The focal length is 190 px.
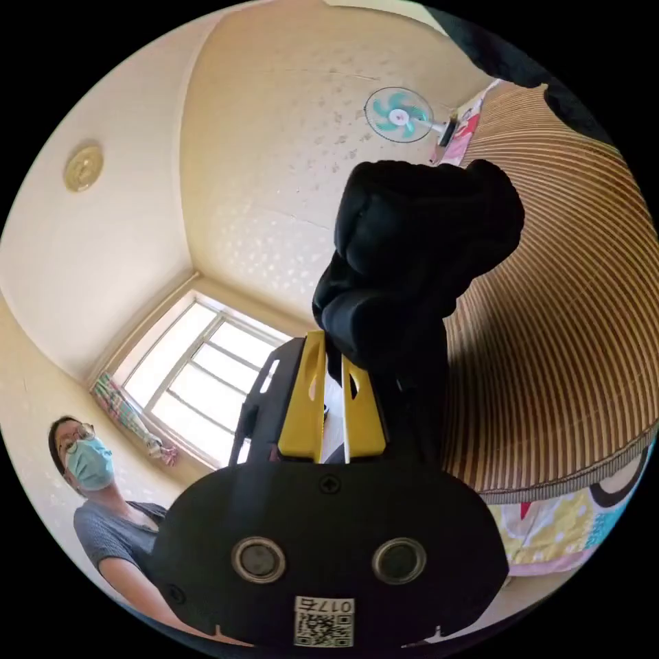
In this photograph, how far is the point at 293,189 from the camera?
1306 mm

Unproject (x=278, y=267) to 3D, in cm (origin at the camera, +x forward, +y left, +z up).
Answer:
(202.2, 57.9, 77.9)

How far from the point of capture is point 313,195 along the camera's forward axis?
51.68 inches

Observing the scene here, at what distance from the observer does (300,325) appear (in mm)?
2565

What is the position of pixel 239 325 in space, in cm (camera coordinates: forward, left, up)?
(260.8, 131.6, 18.1)

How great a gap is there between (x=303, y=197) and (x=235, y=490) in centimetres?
177.7

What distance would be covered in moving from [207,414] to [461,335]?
2.468 m

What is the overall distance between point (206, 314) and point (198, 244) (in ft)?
3.404

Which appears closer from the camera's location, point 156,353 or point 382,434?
point 382,434

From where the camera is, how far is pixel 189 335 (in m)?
2.327

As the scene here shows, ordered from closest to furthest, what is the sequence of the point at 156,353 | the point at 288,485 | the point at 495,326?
1. the point at 288,485
2. the point at 495,326
3. the point at 156,353

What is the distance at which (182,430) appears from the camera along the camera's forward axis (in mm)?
1672

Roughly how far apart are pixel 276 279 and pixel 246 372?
120.7 centimetres

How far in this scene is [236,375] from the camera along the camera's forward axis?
88.02 inches

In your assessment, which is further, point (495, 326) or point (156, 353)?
point (156, 353)

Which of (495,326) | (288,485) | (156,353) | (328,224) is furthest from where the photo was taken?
(156,353)

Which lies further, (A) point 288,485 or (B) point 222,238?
(B) point 222,238

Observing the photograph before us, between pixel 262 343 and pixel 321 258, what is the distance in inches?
57.21

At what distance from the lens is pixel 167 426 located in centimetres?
160.1

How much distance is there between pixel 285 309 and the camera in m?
2.536

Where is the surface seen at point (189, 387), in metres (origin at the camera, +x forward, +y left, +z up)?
(1.980, 1.755, -0.618)

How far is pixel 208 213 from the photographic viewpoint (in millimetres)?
1692

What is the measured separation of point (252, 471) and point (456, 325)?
0.294 metres
